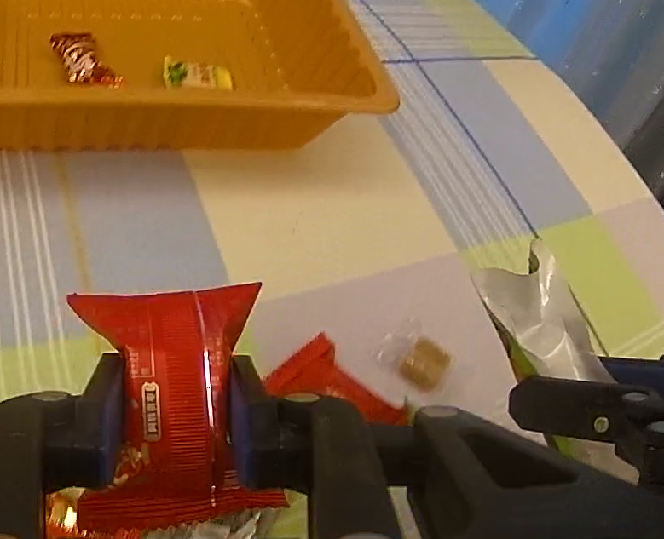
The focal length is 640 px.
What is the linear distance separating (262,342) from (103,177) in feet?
0.410

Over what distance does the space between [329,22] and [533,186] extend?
18.7 cm

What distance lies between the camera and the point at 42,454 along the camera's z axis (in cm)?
8.0

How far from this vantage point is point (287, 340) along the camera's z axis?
307 millimetres

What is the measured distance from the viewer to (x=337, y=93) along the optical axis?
1.232ft

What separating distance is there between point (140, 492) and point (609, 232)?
0.411 m

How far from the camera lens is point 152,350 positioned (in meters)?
0.144

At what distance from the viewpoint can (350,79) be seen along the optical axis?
366 mm

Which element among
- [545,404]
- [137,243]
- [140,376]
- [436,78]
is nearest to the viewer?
[140,376]

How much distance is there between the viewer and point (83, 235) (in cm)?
30.0

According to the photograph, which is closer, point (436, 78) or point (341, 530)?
point (341, 530)

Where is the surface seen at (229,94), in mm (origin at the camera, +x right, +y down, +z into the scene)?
(-49, -87, 303)

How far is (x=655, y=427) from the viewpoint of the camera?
161 millimetres

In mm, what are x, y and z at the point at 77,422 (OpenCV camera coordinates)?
(-41, 26, 96)

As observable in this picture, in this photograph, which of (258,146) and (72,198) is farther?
(258,146)

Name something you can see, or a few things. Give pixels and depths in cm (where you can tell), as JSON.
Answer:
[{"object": "red crinkled foil snack packet", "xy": [169, 358], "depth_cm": 14.4}, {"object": "orange ribbed plastic tray", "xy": [137, 17], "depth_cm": 40.7}, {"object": "flat red packet", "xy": [320, 370], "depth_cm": 28.3}, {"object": "red-brown foil candy", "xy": [83, 61], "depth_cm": 34.2}, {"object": "yellow-green wrapped candy", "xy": [199, 74]}]

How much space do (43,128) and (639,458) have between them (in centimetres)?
30.0

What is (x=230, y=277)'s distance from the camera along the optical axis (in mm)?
316
